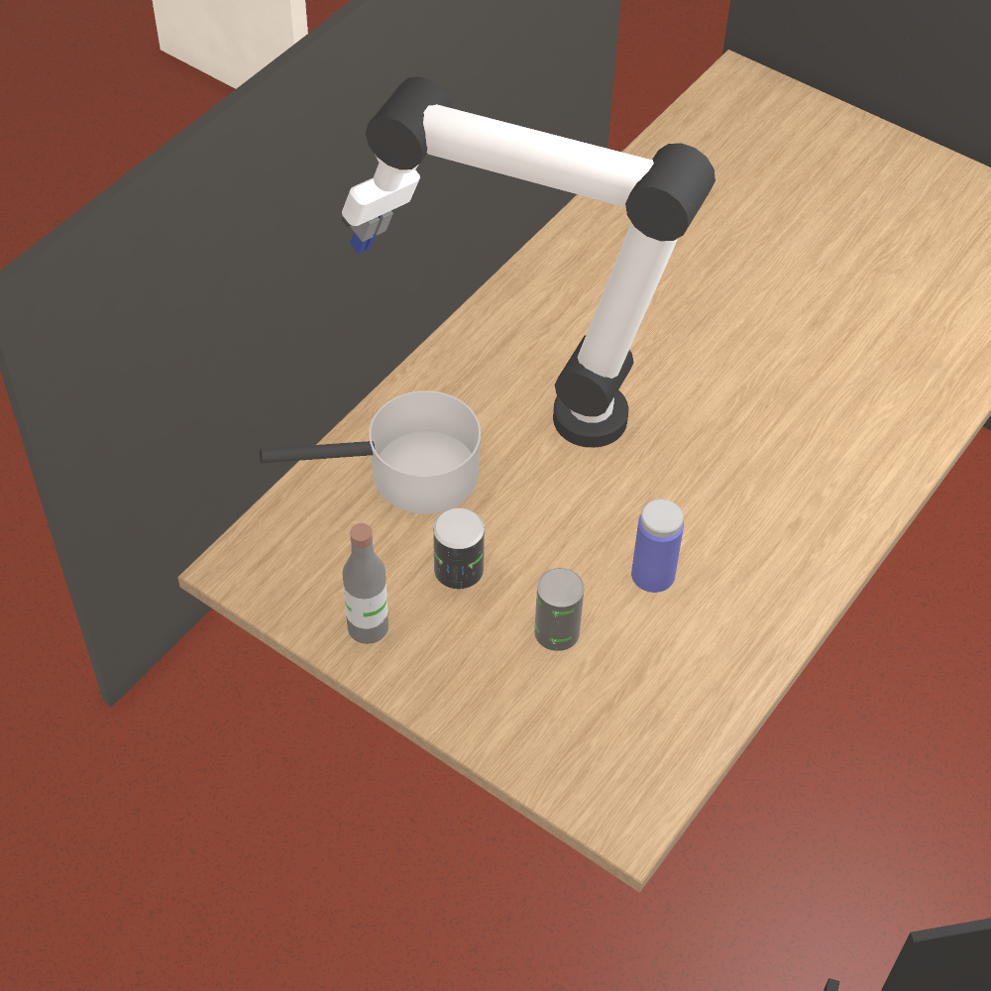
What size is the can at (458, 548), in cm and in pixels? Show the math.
True span ≈ 12.5 cm
Opposite edges: (458, 507), (458, 589)
Span in the image = 589 - 507 = 82 px
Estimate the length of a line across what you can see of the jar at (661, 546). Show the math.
True span ≈ 6.4 cm
Opposite edges: (635, 542), (679, 549)
Span in the image = √((679 - 635)² + (549 - 542)²) = 45 px
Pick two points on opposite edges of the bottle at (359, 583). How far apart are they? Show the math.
True span ≈ 5.8 cm
Opposite edges: (344, 584), (385, 582)
Span in the image = √((385 - 344)² + (584 - 582)²) = 41 px
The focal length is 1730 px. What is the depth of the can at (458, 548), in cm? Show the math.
Depth = focal length × true span / span in the image = 1730 × 12.5 / 82 = 263.7 cm
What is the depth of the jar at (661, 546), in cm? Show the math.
Depth = focal length × true span / span in the image = 1730 × 6.4 / 45 = 246.0 cm
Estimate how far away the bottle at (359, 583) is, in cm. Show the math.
Depth = focal length × true span / span in the image = 1730 × 5.8 / 41 = 244.7 cm
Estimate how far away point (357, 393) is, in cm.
335.0
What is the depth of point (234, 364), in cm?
291.9
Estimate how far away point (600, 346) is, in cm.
257.2
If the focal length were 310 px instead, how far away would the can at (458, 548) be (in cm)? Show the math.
Depth = focal length × true span / span in the image = 310 × 12.5 / 82 = 47.3 cm
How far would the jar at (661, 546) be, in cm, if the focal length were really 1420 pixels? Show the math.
Depth = focal length × true span / span in the image = 1420 × 6.4 / 45 = 202.0 cm
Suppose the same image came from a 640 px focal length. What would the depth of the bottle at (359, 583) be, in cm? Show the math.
Depth = focal length × true span / span in the image = 640 × 5.8 / 41 = 90.5 cm
